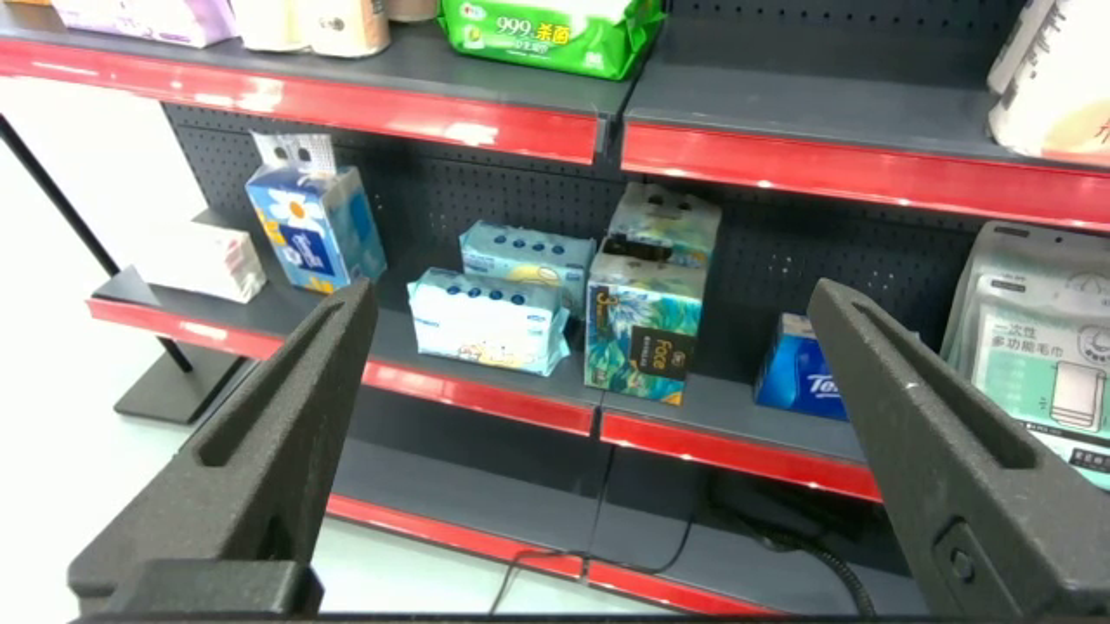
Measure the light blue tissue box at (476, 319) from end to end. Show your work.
Actual size: about 19.6 cm
Edge pixels: (411, 309), (560, 333)
Size in pixels = sqrt((560 - 411)^2 + (333 - 309)^2) = 151 px
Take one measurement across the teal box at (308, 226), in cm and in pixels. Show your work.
Actual size: about 14.9 cm
Edge pixels: (270, 238), (369, 208)
Size in pixels = sqrt((369 - 270)^2 + (238 - 208)^2) = 103 px
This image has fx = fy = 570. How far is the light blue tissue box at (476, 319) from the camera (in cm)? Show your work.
Distance = focal length * actual size / size in pixels = 570 * 19.6 / 151 = 74.0 cm
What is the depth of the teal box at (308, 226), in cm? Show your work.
Distance = focal length * actual size / size in pixels = 570 * 14.9 / 103 = 82.5 cm
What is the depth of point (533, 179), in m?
0.865
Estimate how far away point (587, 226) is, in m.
0.895
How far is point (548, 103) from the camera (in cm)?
48.1
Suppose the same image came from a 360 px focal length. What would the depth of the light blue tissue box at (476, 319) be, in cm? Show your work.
Distance = focal length * actual size / size in pixels = 360 * 19.6 / 151 = 46.7 cm
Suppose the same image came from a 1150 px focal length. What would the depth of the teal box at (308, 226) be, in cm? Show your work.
Distance = focal length * actual size / size in pixels = 1150 * 14.9 / 103 = 166.4 cm
